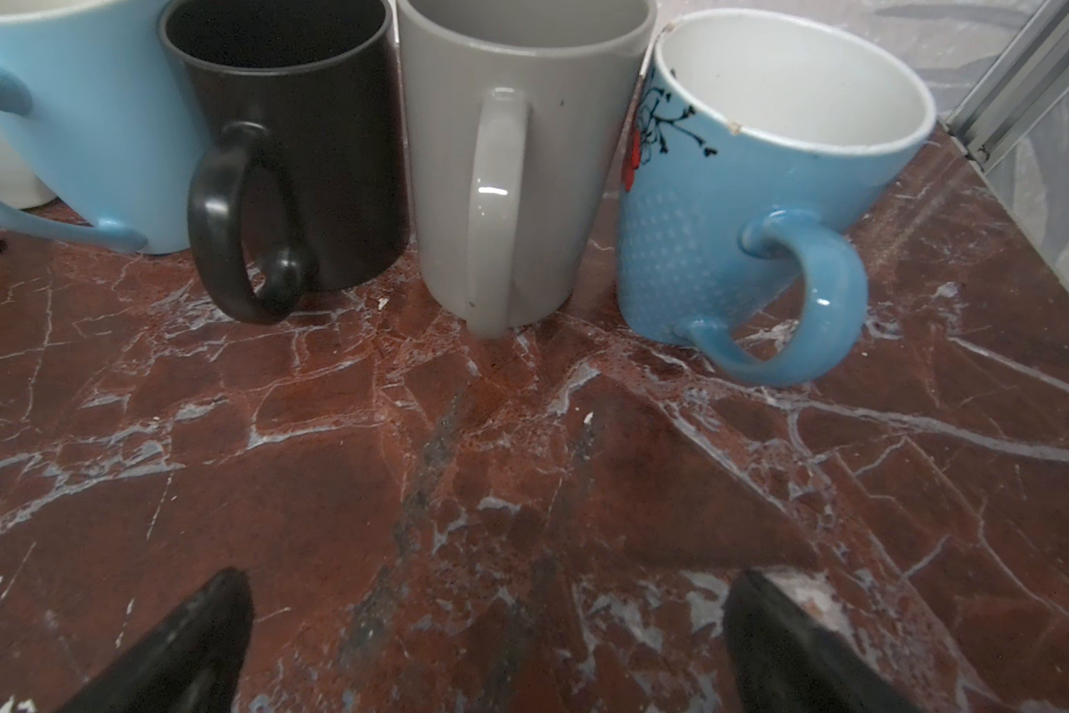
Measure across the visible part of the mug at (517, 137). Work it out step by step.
Physical size ≈ 7.0 cm
Edge pixels: (409, 145), (620, 130)
Apparent size = √((620 - 409)² + (145 - 130)²) = 212 px
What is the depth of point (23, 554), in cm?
15.3
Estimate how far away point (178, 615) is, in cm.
7.9
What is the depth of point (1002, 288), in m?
0.25
